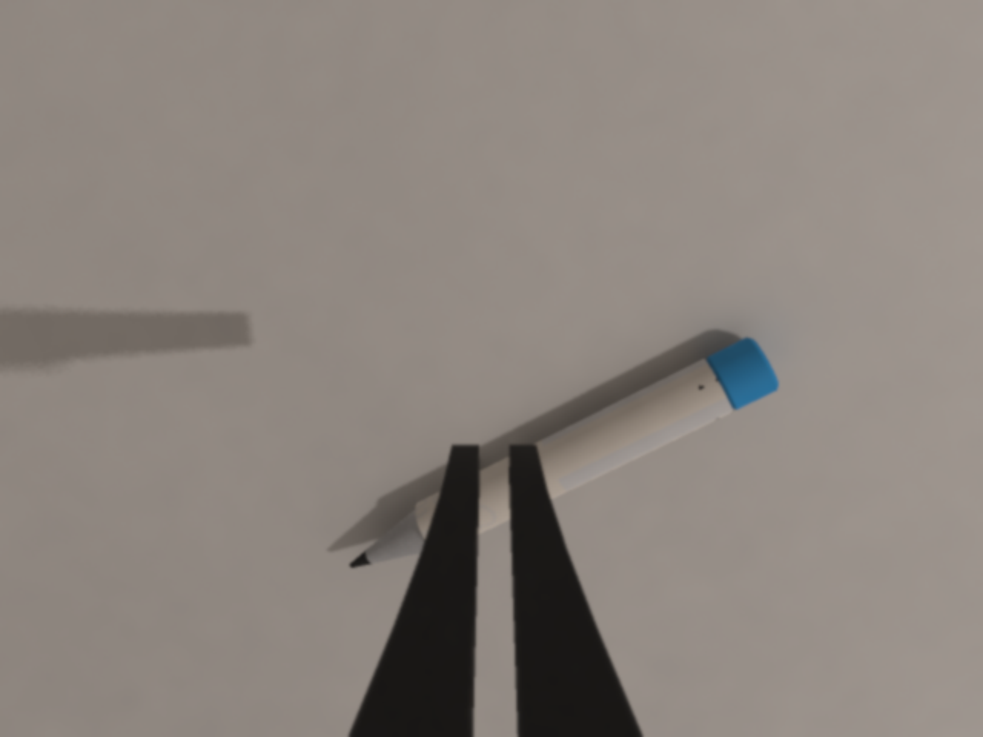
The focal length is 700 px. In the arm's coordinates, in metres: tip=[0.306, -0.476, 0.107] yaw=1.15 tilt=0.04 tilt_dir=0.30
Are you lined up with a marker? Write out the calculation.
Marker: pixel (607, 439)
Where the gripper would land: (487, 314)
Gap right in the image: about 0.031 m
Gap up in the image: about -0.030 m
Image right, in the arm's axes = (cos(yaw), sin(yaw)) = (cos(1.15), sin(1.15)) = (0.408, 0.913)
Image up, in the arm's axes = (-sin(yaw), cos(yaw)) = (-0.913, 0.408)
Move = gap right * image right + gap up * image up = 0.031 * (0.408, 0.913) + (-0.030) * (-0.913, 0.408) = (0.040, 0.016) m
Goal = tip + move = (0.306, -0.476) + (0.040, 0.016) = (0.346, -0.460) m
Length of the move = sqrt(0.040^2 + 0.016^2) = 0.043 m
Lined up (within 0.02 m)? 0.043 >= 0.02, so no
